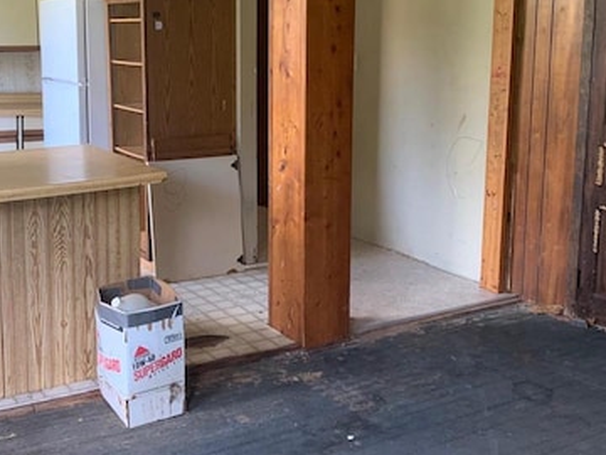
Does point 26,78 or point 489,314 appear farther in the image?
point 26,78

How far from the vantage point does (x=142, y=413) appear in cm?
300

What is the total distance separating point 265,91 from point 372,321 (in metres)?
2.46

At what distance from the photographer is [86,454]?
2.80 metres

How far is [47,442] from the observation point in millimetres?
2865

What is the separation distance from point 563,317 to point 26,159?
2.74 m

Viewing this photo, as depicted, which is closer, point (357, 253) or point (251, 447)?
point (251, 447)

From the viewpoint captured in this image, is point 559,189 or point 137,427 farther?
point 559,189

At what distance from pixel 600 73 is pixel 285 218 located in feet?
5.36

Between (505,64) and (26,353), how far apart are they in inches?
109

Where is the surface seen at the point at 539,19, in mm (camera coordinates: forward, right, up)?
(4175, 1186, 1051)

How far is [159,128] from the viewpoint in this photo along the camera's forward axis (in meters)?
4.40

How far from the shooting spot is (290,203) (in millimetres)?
3687

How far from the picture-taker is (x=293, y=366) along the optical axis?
11.8ft

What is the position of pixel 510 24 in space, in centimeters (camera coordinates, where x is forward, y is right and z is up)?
(423, 106, 104)

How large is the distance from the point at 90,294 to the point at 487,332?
1940 mm

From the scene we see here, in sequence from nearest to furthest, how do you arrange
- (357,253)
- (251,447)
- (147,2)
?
(251,447) → (147,2) → (357,253)

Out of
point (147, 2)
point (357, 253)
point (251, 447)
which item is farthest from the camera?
point (357, 253)

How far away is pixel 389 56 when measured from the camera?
5186 millimetres

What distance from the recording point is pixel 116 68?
477 cm

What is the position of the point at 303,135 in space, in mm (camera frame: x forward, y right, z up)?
(3532, 2, 400)

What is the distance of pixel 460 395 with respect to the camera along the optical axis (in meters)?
3.37

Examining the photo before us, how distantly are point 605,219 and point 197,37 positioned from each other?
7.47 feet
